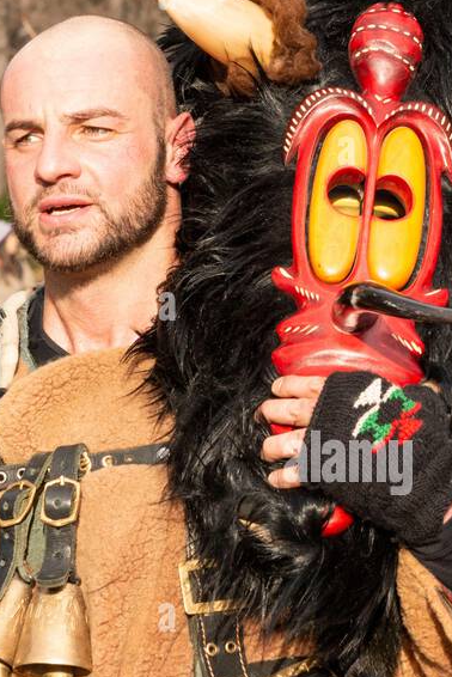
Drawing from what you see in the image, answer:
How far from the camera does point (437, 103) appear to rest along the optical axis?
2727mm

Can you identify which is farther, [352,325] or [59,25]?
[59,25]

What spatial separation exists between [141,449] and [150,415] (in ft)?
0.18

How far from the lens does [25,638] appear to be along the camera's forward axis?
2633 millimetres

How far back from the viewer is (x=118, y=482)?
108 inches

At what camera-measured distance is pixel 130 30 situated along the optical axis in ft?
9.55

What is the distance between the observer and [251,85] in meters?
2.73

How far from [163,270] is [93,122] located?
234 millimetres

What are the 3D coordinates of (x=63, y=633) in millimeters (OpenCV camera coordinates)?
(-216, 391, 2624)

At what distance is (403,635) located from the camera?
2.78 metres

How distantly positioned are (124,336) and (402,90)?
55cm

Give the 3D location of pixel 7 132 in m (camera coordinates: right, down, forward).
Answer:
(-0.32, -0.30, 2.94)

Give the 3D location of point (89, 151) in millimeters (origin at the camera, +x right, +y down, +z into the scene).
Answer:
(-191, -261, 2832)

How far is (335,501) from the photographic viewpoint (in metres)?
2.55

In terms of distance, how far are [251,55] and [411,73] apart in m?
0.22

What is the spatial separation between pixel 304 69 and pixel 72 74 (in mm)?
358

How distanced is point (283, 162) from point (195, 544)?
0.53 m

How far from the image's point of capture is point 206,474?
267 centimetres

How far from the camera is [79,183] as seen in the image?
9.25 ft

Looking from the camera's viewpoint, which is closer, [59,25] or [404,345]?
[404,345]
